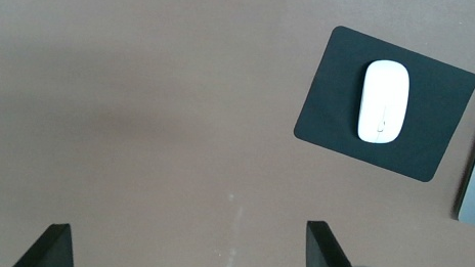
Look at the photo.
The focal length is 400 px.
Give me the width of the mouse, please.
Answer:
57 mm
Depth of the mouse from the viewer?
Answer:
507 mm
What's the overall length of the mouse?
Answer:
109 mm
